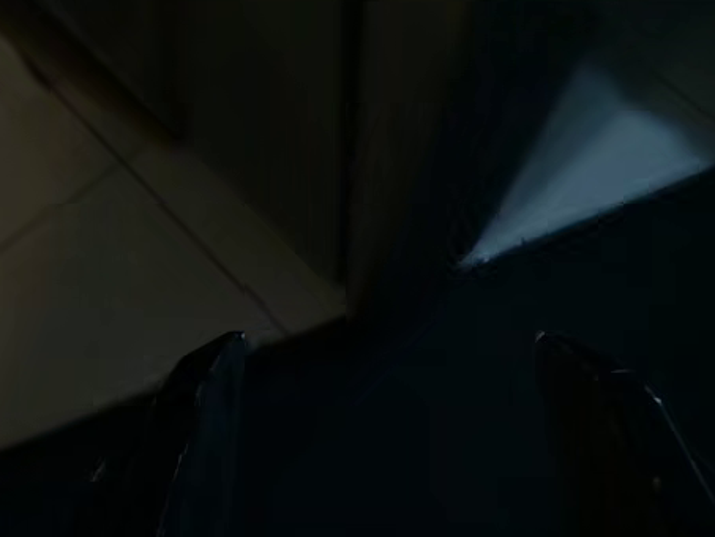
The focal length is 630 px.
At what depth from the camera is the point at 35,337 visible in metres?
0.771

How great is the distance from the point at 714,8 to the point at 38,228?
961mm

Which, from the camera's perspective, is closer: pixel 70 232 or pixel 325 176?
pixel 325 176

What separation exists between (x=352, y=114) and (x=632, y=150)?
56.2 cm

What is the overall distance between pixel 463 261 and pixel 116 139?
488 millimetres

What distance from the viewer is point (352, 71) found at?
346 millimetres

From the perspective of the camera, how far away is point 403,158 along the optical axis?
0.376 meters

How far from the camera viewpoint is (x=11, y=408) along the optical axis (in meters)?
0.744

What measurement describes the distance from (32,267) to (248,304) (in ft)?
0.940

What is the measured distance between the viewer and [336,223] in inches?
23.23

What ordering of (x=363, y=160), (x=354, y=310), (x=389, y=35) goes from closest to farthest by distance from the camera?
(x=389, y=35) < (x=363, y=160) < (x=354, y=310)

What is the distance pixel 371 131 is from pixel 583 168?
0.507 meters

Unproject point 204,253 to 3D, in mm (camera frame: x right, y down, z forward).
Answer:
(-192, -19, 796)

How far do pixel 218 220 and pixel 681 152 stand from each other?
60.2cm

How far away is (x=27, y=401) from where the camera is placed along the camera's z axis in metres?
0.746

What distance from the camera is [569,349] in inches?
3.98

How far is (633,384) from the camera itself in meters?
0.087

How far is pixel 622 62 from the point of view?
85.6 centimetres

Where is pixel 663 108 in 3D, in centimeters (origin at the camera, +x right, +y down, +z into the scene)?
(40.4, -21.1, 83.6)

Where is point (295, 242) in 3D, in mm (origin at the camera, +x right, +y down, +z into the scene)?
(-76, -32, 789)

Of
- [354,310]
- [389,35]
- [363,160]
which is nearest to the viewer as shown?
[389,35]

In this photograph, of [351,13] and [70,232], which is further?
[70,232]

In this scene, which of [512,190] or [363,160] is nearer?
[363,160]
